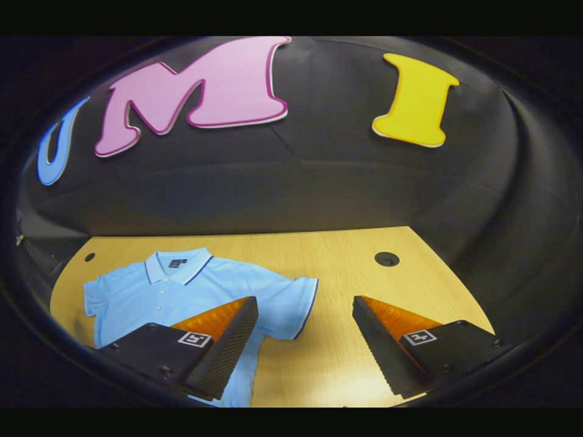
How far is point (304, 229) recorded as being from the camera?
46.0cm

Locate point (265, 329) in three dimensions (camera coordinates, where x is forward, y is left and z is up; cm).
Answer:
(22.7, 4.3, -18.8)

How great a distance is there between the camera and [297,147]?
29.7cm

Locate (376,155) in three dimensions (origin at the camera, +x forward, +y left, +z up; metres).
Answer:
(0.304, -0.160, 0.141)

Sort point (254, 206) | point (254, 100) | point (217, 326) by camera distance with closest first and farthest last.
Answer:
point (217, 326)
point (254, 100)
point (254, 206)

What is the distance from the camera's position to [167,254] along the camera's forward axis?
39.3 centimetres

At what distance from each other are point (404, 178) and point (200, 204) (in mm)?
465

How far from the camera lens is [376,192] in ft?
1.230

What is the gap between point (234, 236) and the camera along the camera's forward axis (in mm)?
460

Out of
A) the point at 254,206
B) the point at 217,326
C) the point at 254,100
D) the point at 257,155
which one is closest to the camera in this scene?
the point at 217,326

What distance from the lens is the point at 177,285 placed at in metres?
0.310

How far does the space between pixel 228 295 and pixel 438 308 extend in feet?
1.319

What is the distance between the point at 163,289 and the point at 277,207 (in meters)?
0.343

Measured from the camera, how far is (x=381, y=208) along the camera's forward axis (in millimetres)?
411

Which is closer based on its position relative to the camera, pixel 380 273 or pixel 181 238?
pixel 380 273

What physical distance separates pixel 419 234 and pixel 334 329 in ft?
1.407

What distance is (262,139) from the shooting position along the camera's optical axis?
282 mm

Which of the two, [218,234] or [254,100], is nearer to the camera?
[254,100]

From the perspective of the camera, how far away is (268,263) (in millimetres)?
370

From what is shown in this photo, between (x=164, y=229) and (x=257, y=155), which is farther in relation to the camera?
(x=164, y=229)

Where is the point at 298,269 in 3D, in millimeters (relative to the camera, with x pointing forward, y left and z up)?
(351, -13, -114)

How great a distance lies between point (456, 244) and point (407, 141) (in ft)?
1.491

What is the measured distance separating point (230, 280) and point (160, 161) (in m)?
0.315
